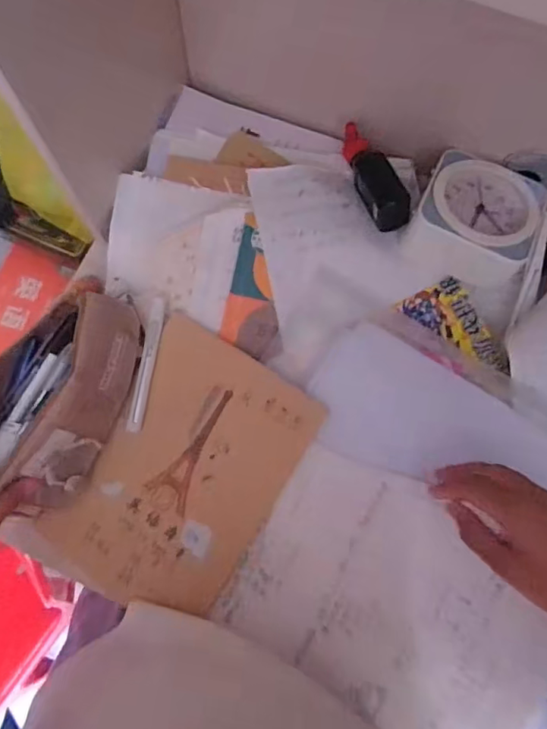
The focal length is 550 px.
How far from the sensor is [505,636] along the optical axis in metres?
0.457

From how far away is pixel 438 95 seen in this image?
0.600 metres

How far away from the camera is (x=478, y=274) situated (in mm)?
559

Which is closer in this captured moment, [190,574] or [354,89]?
[190,574]

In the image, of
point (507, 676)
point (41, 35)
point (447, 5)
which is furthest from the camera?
point (447, 5)

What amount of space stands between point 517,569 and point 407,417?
148 mm

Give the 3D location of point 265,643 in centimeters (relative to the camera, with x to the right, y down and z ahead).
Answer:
(-0.9, 23.7, 49.5)

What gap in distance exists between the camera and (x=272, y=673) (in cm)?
38.7

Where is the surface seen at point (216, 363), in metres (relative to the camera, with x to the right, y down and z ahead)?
(-0.056, -0.002, 0.528)

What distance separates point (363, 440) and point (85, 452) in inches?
10.05

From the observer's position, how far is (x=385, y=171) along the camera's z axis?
552 mm

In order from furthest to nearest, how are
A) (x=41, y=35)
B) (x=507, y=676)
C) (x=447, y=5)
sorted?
(x=447, y=5)
(x=41, y=35)
(x=507, y=676)

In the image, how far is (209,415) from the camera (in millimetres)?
528

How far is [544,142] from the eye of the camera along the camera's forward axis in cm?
60.2

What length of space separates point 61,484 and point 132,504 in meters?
0.070

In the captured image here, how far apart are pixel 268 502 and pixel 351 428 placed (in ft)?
0.329

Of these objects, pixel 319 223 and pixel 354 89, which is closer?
pixel 319 223

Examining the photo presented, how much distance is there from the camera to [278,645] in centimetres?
48.9

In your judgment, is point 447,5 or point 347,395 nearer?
point 347,395

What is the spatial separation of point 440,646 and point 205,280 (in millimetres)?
375

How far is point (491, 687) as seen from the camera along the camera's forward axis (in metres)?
0.456

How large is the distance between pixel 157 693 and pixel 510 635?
27.1 centimetres

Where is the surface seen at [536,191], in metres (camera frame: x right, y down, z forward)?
(0.256, -0.171, 0.543)
